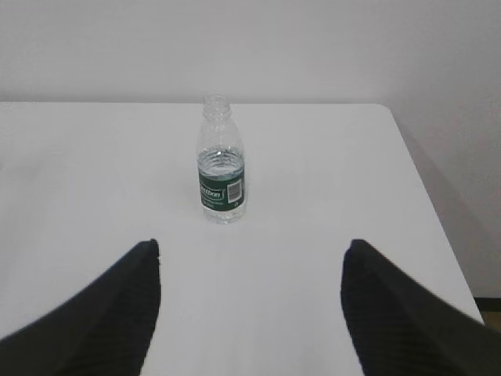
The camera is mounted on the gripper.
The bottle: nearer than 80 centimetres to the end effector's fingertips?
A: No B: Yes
B: Yes
